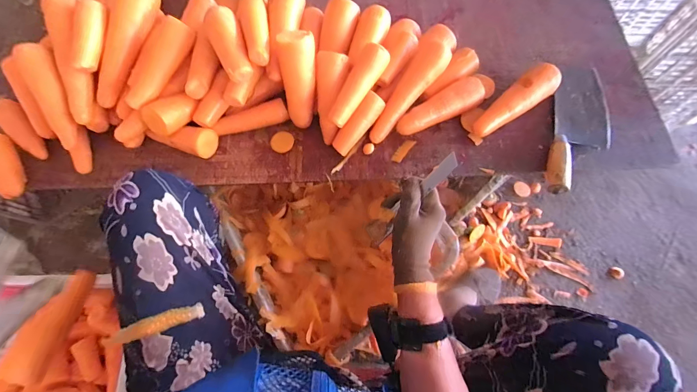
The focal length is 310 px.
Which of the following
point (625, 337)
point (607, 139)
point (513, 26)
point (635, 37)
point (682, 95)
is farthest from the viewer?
point (635, 37)

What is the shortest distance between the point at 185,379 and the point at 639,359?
515 mm

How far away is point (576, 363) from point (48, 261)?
1208mm

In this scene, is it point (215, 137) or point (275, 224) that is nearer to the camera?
point (215, 137)

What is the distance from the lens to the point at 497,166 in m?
0.511

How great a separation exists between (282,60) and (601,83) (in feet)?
1.821

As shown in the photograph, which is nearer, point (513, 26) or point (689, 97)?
point (513, 26)

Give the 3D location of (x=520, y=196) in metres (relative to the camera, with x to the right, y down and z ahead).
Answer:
(0.472, 0.002, 0.852)

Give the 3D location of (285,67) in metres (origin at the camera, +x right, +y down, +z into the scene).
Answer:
(-0.099, -0.202, 0.485)

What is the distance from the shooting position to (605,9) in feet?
1.978

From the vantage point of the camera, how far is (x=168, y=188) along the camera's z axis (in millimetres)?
431

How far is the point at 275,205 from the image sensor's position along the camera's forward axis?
0.649 m

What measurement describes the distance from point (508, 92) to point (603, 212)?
1.819ft

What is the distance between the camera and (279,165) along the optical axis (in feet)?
1.772

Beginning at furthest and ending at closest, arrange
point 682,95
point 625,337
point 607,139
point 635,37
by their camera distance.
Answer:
point 635,37, point 682,95, point 607,139, point 625,337

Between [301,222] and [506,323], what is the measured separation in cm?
39.2

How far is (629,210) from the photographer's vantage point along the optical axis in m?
0.801

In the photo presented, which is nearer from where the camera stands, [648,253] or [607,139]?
[607,139]

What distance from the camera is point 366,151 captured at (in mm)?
539

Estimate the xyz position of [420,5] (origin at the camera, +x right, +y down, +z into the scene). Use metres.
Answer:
(0.149, -0.395, 0.644)

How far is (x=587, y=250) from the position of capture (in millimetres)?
780

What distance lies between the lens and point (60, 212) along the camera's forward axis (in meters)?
0.883

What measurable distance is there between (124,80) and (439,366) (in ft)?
2.105
